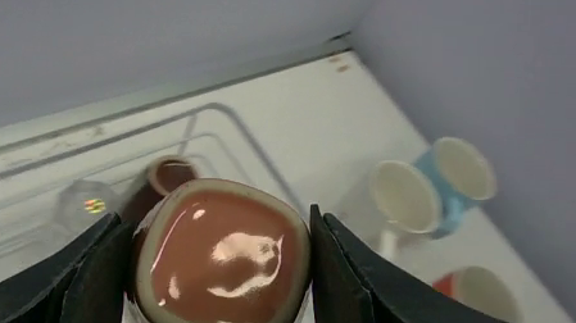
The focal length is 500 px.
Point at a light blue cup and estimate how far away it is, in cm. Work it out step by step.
Position in the image: (458, 171)
Endpoints: (446, 138), (465, 211)
Apparent size = √((465 - 446)² + (211 - 138)²) = 75 px
Actual size ≈ 8.9 cm
Depth = focal length × actual size / apparent size = 500 × 8.9 / 75 = 59.3 cm
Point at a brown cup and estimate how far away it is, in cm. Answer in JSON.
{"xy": [218, 286], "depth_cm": 12.7}
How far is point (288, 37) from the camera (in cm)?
71.8
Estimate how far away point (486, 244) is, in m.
0.680
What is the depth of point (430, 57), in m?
0.759
